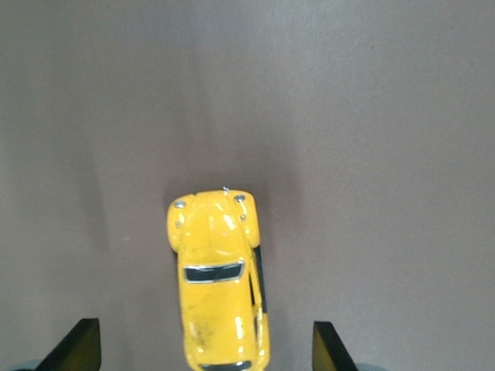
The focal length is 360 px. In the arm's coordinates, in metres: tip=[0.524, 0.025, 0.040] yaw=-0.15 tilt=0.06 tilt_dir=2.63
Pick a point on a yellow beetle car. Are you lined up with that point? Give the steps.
Yellow beetle car: at (217, 283)
Where the gripper would land: (212, 316)
Offset right in the picture ≈ 0.003 m
Offset up in the picture ≈ 0.017 m
Picture right, in the arm's axes = (cos(yaw), sin(yaw)) = (cos(-0.15), sin(-0.15)) = (0.989, -0.149)
Picture up, in the arm's axes = (-sin(yaw), cos(yaw)) = (0.149, 0.989)
Move = offset right × picture right + offset up × picture up = 0.003 × (0.989, -0.149) + 0.017 × (0.149, 0.989) = (0.005, 0.016) m
New position = tip + move = (0.524, 0.025) + (0.005, 0.016) = (0.529, 0.041) m
Length of the move = √(0.005² + 0.016²) = 0.017 m
Lined up (within 0.02 m)? 0.017 < 0.02, so yes
